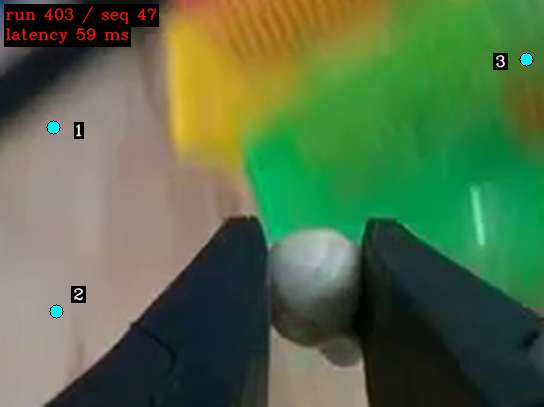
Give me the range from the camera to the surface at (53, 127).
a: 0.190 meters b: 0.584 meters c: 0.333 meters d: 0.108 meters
b
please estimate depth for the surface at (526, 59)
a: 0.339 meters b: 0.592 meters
a
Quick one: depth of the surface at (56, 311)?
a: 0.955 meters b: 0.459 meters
b
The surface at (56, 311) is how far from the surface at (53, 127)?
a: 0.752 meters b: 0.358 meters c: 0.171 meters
c
